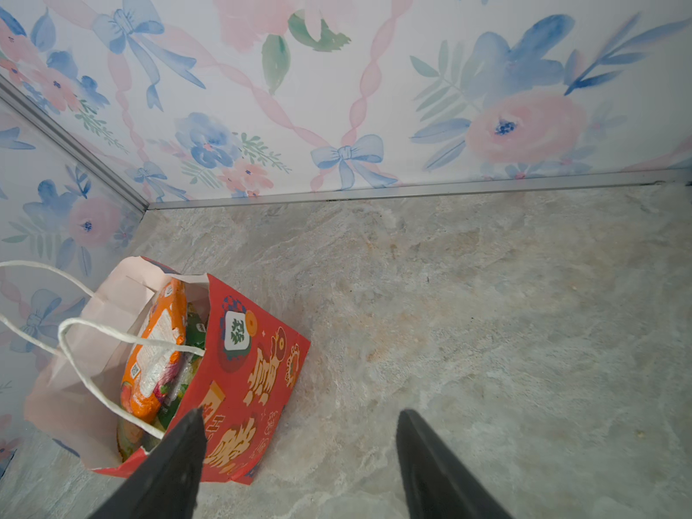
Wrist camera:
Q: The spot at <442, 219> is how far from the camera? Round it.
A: 0.54m
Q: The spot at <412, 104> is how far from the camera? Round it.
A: 0.47m
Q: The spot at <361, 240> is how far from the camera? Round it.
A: 0.56m
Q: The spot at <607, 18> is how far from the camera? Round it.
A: 0.37m
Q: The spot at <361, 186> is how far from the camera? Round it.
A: 0.64m
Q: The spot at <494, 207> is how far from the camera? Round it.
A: 0.52m
